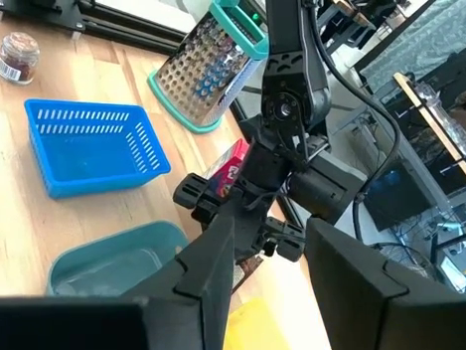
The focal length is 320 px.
In image space from the wrist cam, does the gripper go up or down toward the small jar located at (18, 60)?
up
how far ahead along the gripper direction is the red carton located at (223, 172)
about 13.5 inches
In this wrist-cam shot, is the small jar located at (18, 60) on the left or the right side of the fingers?
left
What left-right shift would put the TCP in line with the red carton located at (223, 172)?
1.6 inches to the left
If the hand keeps moving straight where it points, how far until the fingertips are level with the small jar located at (18, 60)?
about 12.8 inches
